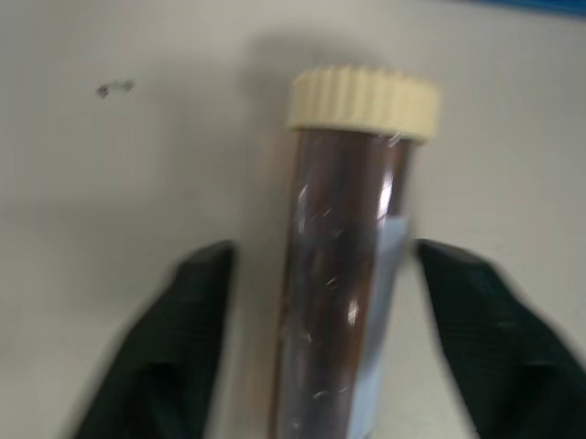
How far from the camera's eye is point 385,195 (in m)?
0.081

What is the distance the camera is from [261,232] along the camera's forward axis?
0.099 m

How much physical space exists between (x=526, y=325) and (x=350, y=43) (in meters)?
0.077

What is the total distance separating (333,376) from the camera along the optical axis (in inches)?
3.42

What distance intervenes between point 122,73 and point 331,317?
8.1 centimetres

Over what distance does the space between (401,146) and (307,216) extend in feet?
0.084

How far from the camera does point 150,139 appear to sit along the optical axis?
0.314ft

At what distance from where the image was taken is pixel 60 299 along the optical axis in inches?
3.86

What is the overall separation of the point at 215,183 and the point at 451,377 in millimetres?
75

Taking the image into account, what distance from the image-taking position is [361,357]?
3.46 inches

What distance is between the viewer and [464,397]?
7.9 centimetres

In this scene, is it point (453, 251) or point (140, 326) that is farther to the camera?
point (453, 251)

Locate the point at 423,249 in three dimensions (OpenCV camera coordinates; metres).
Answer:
(0.035, 0.008, 0.097)

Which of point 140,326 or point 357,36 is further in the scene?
point 357,36

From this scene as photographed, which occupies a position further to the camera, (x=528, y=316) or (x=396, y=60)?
(x=396, y=60)

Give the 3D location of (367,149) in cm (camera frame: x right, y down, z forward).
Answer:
(1.6, -1.5, 7.7)

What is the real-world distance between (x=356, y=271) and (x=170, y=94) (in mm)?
65

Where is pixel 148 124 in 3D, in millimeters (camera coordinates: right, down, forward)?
(-38, -25, 95)

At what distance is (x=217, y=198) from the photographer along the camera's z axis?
98 mm

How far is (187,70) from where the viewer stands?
94 millimetres

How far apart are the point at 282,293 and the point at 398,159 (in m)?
0.043
